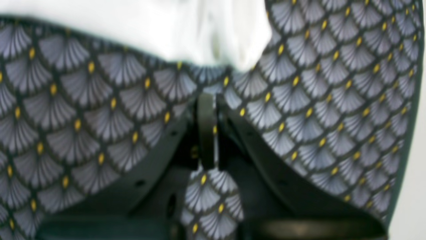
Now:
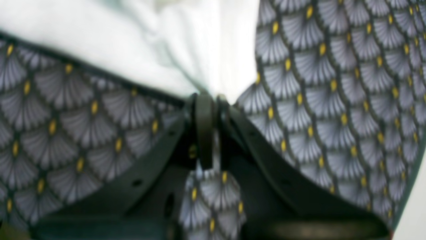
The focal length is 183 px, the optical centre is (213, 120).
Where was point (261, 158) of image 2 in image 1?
on the gripper
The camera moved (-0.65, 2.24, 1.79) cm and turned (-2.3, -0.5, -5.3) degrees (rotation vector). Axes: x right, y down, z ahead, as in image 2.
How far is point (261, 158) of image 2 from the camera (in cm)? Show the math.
Same point in image 1: it moves with the camera, so can't triangulate
Depth ~ 6.7 cm
